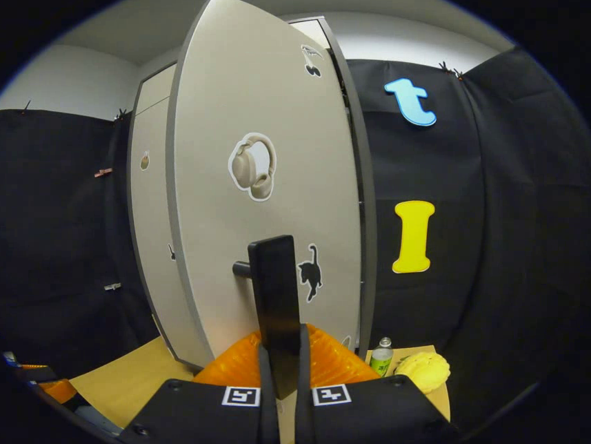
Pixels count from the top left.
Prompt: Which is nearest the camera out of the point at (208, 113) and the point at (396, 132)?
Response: the point at (208, 113)

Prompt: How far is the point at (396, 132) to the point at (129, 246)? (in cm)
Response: 116.2 centimetres

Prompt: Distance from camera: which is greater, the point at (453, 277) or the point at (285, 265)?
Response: the point at (453, 277)

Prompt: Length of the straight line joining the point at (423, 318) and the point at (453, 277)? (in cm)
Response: 23.1 centimetres

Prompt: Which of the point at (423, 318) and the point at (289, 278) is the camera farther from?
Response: the point at (423, 318)

